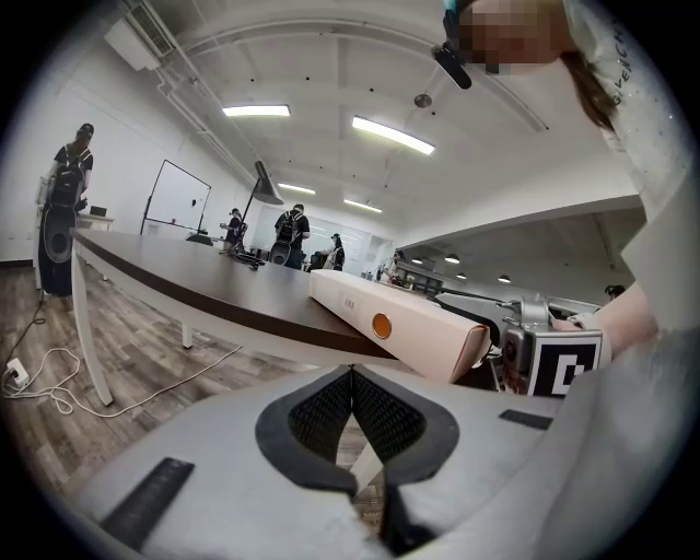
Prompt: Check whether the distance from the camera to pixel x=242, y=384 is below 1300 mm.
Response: yes

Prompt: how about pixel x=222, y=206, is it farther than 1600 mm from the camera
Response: yes

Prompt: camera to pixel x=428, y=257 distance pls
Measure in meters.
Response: 7.151 m

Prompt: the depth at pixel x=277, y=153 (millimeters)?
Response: 4041 mm

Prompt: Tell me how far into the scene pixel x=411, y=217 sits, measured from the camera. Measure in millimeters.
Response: 5348 mm

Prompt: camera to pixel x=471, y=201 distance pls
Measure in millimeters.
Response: 2522 mm

